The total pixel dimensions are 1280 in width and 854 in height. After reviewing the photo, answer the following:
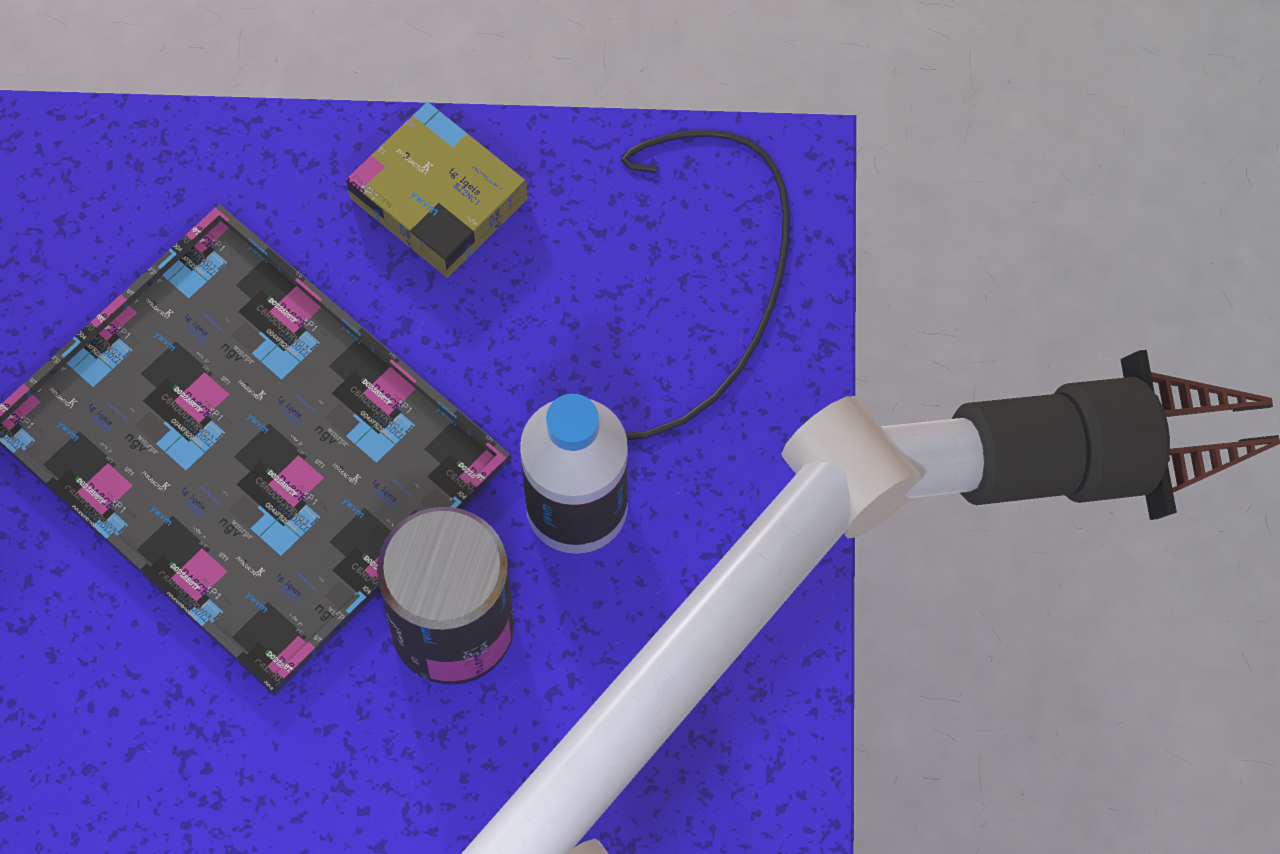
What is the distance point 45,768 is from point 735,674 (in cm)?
41.2

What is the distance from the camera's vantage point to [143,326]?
71.35 inches

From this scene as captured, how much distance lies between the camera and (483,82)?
287.8 centimetres

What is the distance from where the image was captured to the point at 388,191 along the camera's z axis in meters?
1.822

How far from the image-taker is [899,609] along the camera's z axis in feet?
8.741

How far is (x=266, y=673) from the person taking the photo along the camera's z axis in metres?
1.715

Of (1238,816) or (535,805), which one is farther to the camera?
(1238,816)

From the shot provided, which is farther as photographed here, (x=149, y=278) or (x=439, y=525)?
(x=149, y=278)

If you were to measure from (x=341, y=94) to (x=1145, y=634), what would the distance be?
3.108ft

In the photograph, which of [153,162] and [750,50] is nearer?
[153,162]

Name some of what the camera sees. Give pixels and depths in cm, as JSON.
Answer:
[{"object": "box", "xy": [437, 189], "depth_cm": 182.3}]

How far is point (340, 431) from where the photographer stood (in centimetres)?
178.5

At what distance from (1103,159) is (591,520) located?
127.6cm

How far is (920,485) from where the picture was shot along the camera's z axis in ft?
5.170

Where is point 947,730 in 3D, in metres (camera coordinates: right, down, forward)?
(0.279, 0.275, 2.620)

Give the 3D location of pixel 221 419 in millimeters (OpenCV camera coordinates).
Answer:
(-259, -5, 1788)

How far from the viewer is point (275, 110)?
1876 millimetres

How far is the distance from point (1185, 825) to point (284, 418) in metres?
1.126
